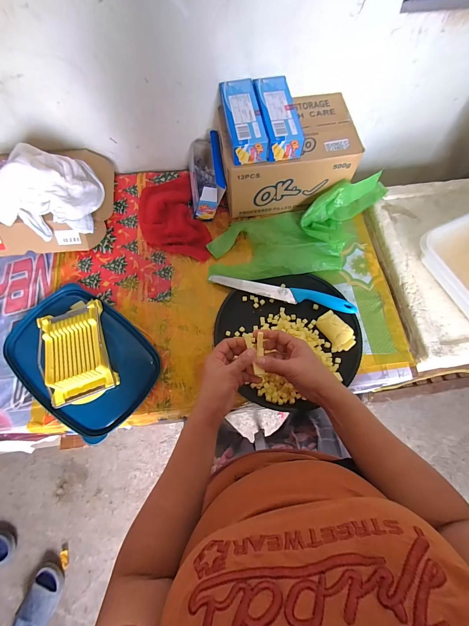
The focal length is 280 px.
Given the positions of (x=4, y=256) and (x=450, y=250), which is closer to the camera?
(x=450, y=250)

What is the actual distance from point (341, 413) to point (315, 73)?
26.25 inches

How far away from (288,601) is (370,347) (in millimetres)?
471

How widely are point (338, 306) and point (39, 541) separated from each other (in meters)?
1.414

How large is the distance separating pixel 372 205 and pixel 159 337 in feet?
1.923

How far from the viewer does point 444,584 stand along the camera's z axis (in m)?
0.197

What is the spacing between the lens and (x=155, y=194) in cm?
69.2

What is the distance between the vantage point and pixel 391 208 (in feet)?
2.169

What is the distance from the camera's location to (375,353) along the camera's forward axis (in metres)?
0.577

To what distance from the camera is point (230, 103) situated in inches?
21.86

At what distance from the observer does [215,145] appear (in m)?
0.635

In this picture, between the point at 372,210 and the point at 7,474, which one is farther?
the point at 7,474

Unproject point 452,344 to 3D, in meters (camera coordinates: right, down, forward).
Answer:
(0.440, 0.063, 0.562)

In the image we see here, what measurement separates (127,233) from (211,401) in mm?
486

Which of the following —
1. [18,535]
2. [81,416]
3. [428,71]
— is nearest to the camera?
[81,416]

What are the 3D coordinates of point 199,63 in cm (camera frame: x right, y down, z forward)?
(-7.0, -48.8, 54.7)

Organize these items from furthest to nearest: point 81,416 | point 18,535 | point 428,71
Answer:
point 18,535
point 428,71
point 81,416

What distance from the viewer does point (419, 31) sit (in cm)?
52.9

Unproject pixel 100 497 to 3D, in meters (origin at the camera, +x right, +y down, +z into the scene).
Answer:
(-0.541, 0.746, 1.128)

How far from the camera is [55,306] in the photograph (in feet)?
1.992

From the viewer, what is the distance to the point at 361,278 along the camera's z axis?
633 millimetres

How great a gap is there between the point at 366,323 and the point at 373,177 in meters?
0.339

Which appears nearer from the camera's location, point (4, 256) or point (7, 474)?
point (4, 256)
